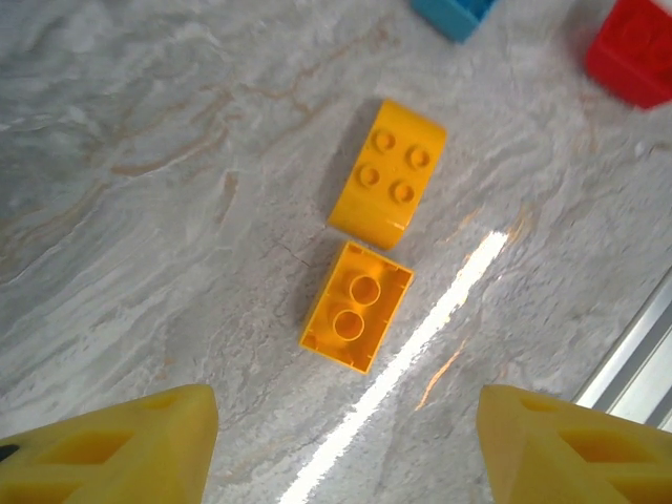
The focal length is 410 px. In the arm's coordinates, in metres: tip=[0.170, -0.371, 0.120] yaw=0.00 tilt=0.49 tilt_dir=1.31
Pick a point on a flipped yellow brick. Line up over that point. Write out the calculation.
Flipped yellow brick: at (357, 307)
Spot straight below the gripper: (321, 341)
Gap right in the picture ≈ 0.016 m
Gap up in the picture ≈ 0.013 m
Picture right, in the arm's axes = (cos(yaw), sin(yaw)) = (cos(0.00), sin(0.00)) = (1.000, 0.000)
Picture up, in the arm's axes = (-sin(yaw), cos(yaw)) = (0.000, 1.000)
Move = gap right * picture right + gap up * picture up = 0.016 * (1.000, 0.000) + 0.013 * (0.000, 1.000) = (0.016, 0.013) m
New position = tip + move = (0.170, -0.371) + (0.016, 0.013) = (0.186, -0.358) m
Length of the move = sqrt(0.016^2 + 0.013^2) = 0.021 m
Already lined up (within 0.02 m)? 0.021 >= 0.02, so no
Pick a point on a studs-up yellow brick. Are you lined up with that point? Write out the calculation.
Studs-up yellow brick: at (389, 173)
Spot straight below the gripper: (321, 341)
Gap right in the picture ≈ 0.029 m
Gap up in the picture ≈ 0.069 m
Picture right, in the arm's axes = (cos(yaw), sin(yaw)) = (cos(0.00), sin(0.00)) = (1.000, 0.000)
Picture up, in the arm's axes = (-sin(yaw), cos(yaw)) = (0.000, 1.000)
Move = gap right * picture right + gap up * picture up = 0.029 * (1.000, 0.000) + 0.069 * (0.000, 1.000) = (0.029, 0.069) m
New position = tip + move = (0.170, -0.371) + (0.029, 0.069) = (0.199, -0.302) m
Length of the move = sqrt(0.029^2 + 0.069^2) = 0.075 m
Lined up (within 0.02 m)? 0.075 >= 0.02, so no
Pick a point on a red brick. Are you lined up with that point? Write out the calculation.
Red brick: at (635, 47)
Spot straight below the gripper: (321, 341)
Gap right in the picture ≈ 0.140 m
Gap up in the picture ≈ 0.127 m
Picture right, in the arm's axes = (cos(yaw), sin(yaw)) = (cos(0.00), sin(0.00)) = (1.000, 0.000)
Picture up, in the arm's axes = (-sin(yaw), cos(yaw)) = (0.000, 1.000)
Move = gap right * picture right + gap up * picture up = 0.140 * (1.000, 0.000) + 0.127 * (0.000, 1.000) = (0.140, 0.127) m
New position = tip + move = (0.170, -0.371) + (0.140, 0.127) = (0.310, -0.244) m
Length of the move = sqrt(0.140^2 + 0.127^2) = 0.189 m
Lined up (within 0.02 m)? 0.189 >= 0.02, so no
